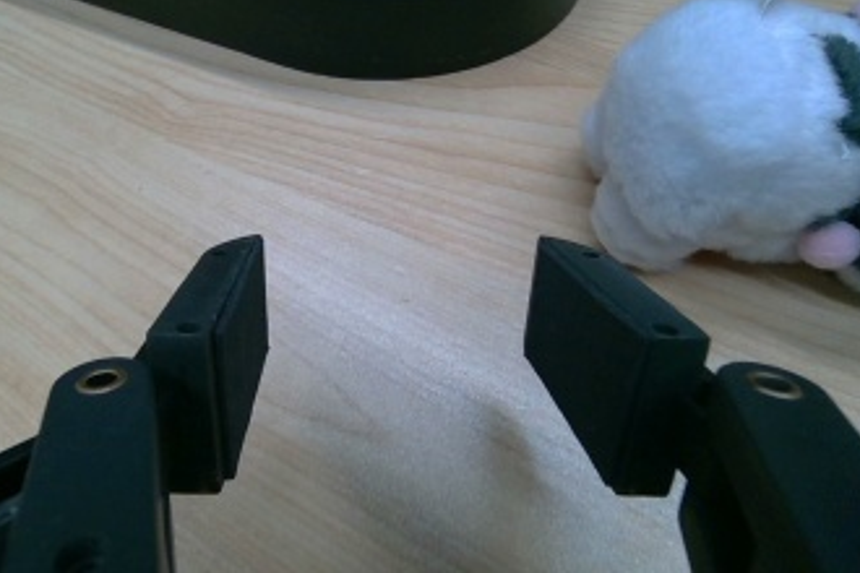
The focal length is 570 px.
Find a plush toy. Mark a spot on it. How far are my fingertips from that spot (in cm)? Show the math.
Where the fingertips would meet: pixel (395, 293), depth: about 11.2 cm
Plush toy: pixel (744, 128), depth: about 10.6 cm
Ahead = object depth - fingertip depth = 10.6 - 11.2 = -0.6 cm
Right of the fingertips: about 6.5 cm
Down from the fingertips: about -3.1 cm
Straight-line distance = sqrt(ahead^2 + right^2 + down^2) = sqrt((-0.6)^2 + 6.5^2 + (-3.1)^2) = 7.2 cm
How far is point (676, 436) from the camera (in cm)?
7.0
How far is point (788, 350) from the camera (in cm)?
12.1
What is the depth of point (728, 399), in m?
0.061
